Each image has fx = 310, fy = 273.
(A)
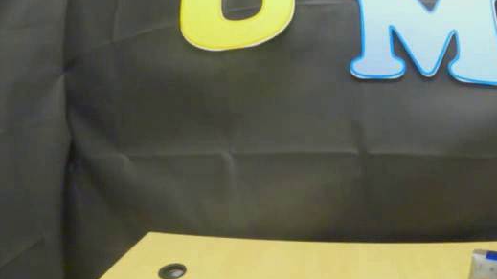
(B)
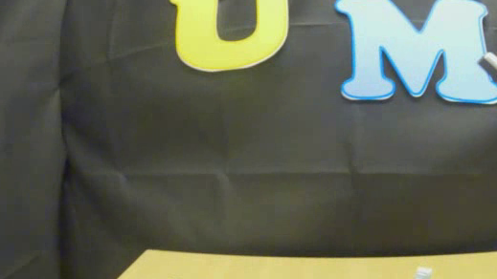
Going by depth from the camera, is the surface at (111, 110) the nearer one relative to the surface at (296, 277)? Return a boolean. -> False
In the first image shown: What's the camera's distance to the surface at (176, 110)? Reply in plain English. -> 69.3 centimetres.
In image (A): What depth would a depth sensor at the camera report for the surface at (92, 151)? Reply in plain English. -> Maybe 75.6 centimetres.
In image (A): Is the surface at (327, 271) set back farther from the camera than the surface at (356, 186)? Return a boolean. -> False
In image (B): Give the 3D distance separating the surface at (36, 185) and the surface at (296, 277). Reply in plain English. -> About 69.3 centimetres.
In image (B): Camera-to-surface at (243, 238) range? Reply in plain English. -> Looks like 70.9 centimetres.
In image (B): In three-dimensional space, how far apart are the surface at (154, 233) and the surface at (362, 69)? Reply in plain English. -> roughly 68.7 centimetres
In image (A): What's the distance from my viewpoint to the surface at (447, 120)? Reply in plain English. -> Its depth is about 55.8 centimetres.
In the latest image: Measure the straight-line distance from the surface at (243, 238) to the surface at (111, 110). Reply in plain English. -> Best guess: 50.0 centimetres.
